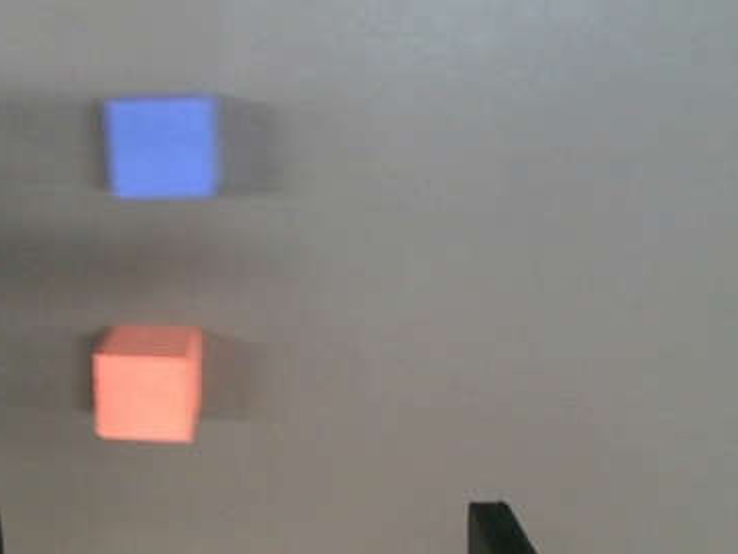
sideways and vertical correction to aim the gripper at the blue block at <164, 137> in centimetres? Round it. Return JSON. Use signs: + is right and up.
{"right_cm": -6, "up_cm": 8}
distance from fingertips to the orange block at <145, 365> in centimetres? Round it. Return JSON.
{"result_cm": 38}
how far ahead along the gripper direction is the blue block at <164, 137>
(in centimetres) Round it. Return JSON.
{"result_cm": 33}
